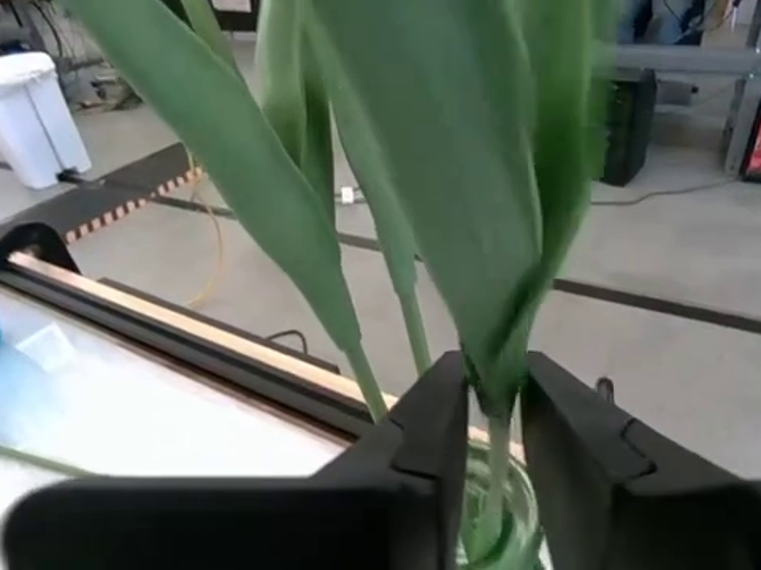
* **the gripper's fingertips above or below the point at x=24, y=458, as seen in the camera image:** above
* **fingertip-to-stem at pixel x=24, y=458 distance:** 378 millimetres
